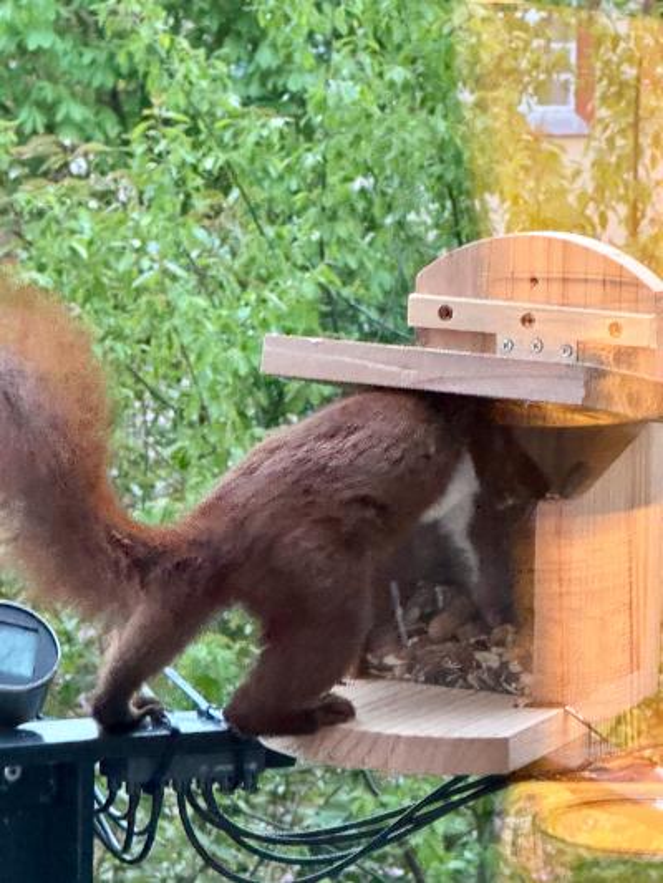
The wooden landing platform at (433,733) is at a depth of 4ft.
The pile of nuts appears at a camera distance of 5ft.
The distance between the lens and the surface at (7,290) is 4ft.
From the lens, the surface at (619,297) is about 5ft away.
The depth at the surface at (575,686) is 5ft.
